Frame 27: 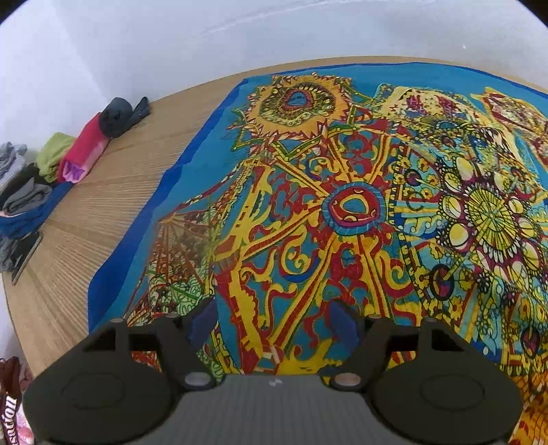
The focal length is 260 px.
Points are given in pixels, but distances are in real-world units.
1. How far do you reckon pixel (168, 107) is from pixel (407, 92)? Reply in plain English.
It's about 64.2 cm.
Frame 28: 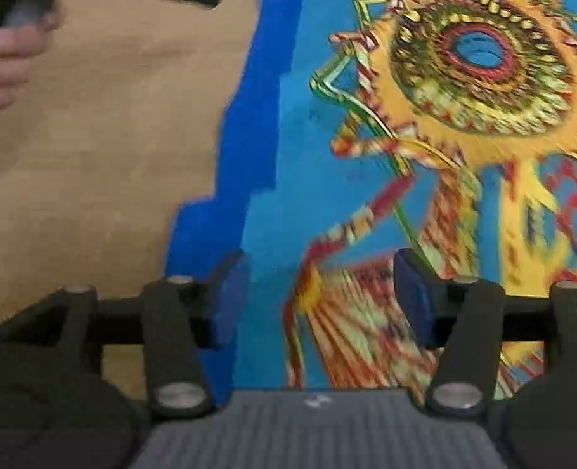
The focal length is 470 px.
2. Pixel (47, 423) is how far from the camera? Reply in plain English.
5.5 cm.
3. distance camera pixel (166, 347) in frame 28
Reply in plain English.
Maybe 7.8 cm.
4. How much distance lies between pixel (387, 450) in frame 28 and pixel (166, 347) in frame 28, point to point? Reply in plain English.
It comes to 4.2 cm.
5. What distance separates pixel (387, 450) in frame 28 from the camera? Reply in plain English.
About 5.3 cm from the camera.
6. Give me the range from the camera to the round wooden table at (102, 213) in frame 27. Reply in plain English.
Maybe 38.2 cm.
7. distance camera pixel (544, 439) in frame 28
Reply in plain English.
The camera is 5.0 cm from pixel (544, 439) in frame 28.
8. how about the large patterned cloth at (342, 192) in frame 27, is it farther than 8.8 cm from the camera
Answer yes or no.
Yes.
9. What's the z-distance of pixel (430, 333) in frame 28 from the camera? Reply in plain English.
Its depth is about 10.0 cm.
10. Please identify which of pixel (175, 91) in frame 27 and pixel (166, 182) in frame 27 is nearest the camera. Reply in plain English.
I'd say pixel (166, 182) in frame 27.
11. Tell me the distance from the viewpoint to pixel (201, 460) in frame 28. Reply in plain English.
Pixel (201, 460) in frame 28 sits about 5.2 cm away.
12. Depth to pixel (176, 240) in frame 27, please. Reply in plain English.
24.8 cm or so.
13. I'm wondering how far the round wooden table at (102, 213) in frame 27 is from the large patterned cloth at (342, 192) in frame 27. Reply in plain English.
Around 40.3 cm.
